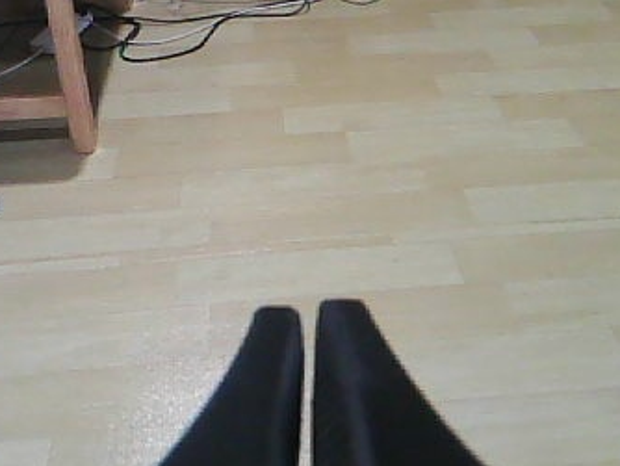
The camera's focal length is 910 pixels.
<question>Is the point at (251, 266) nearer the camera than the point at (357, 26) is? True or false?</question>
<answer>true</answer>
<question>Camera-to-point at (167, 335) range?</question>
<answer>1.47 m</answer>
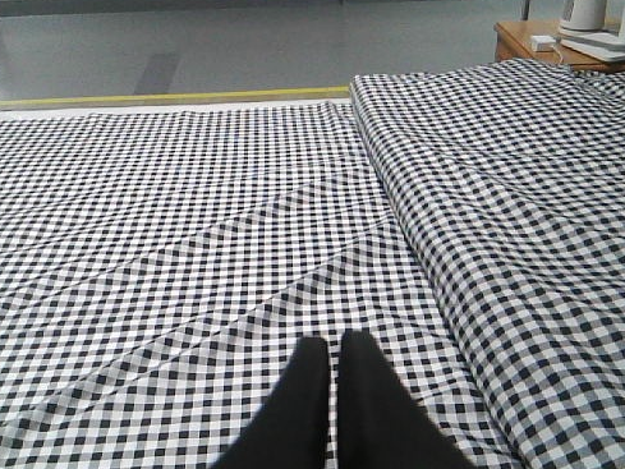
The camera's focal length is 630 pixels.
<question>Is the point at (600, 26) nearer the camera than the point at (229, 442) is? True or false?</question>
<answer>false</answer>
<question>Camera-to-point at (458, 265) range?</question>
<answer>0.78 m</answer>
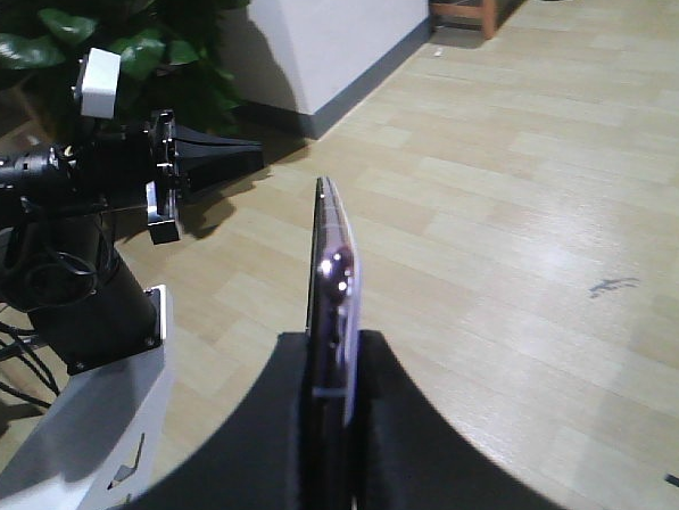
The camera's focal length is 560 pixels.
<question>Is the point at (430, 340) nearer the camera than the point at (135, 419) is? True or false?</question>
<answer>false</answer>
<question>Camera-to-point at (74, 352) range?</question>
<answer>0.54 m</answer>
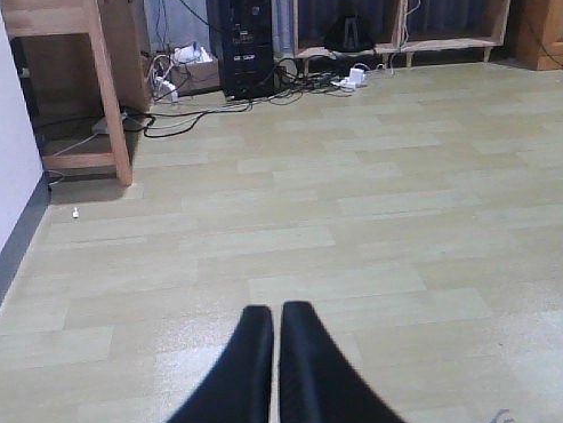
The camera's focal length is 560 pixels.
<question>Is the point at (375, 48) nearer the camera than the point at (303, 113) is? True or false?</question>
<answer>false</answer>
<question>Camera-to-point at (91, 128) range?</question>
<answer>2.60 m</answer>
